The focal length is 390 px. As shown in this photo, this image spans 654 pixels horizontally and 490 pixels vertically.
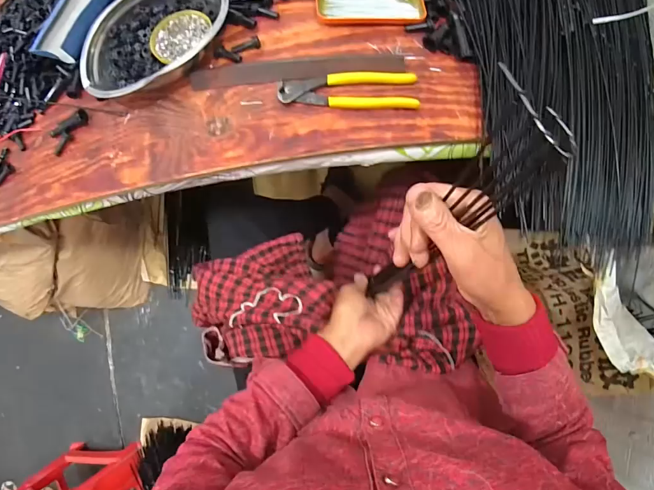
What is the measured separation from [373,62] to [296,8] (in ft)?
0.473

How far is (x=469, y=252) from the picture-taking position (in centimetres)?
25.9

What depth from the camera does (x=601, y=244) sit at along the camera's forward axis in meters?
0.412

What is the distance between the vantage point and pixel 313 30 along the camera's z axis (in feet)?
1.543

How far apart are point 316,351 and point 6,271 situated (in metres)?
0.877

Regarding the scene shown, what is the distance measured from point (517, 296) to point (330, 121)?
0.288m

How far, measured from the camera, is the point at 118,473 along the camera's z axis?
0.912 meters

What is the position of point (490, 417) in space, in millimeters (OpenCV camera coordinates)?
(211, 210, 425)

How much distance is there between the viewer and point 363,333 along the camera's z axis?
450 millimetres

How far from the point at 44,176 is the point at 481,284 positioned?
57.9 cm

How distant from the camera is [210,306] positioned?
0.589 metres

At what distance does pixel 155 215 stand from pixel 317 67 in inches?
37.51

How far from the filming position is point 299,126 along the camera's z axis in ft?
1.466

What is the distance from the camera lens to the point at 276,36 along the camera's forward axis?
47.4 centimetres

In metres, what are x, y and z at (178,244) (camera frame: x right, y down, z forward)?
(-0.489, -0.005, 1.230)

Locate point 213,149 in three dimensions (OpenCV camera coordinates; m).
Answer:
(-0.134, -0.117, 0.449)

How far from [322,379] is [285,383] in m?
0.041

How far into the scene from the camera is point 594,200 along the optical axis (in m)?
0.407

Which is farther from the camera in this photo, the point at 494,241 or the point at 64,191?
the point at 64,191
